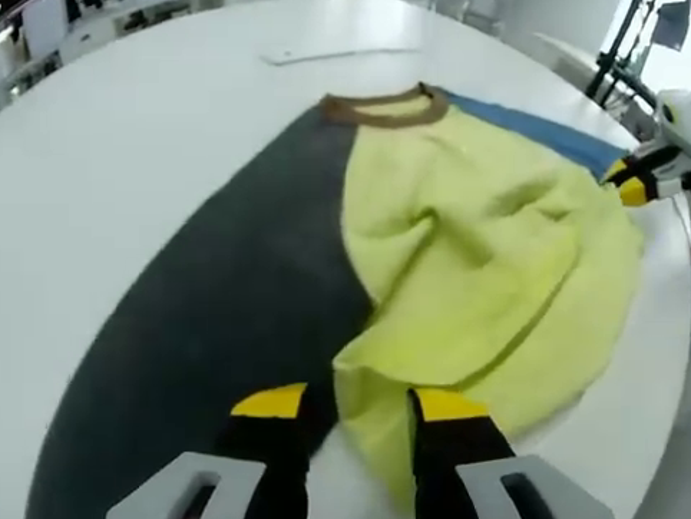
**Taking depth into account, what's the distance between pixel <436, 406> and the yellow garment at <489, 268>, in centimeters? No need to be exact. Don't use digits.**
ten centimetres

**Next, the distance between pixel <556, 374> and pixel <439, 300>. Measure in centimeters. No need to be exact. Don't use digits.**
nine centimetres

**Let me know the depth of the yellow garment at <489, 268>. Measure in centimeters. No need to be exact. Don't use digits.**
seventeen centimetres

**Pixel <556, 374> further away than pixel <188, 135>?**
no

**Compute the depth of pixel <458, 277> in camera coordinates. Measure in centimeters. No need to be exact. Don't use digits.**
seventeen centimetres

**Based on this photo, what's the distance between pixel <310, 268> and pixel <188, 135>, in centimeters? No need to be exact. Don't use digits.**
seventeen centimetres

